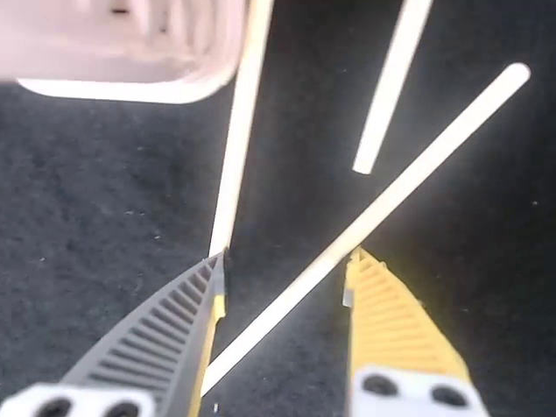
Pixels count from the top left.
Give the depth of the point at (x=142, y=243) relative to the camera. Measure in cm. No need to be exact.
13 cm.
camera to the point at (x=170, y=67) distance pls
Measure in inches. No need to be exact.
5 in.
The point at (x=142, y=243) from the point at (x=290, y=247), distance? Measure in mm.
49 mm.
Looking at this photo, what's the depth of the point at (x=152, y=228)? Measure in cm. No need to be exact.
13 cm.
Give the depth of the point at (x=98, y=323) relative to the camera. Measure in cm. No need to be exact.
14 cm.
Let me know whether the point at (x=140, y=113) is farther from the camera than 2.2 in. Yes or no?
Yes.
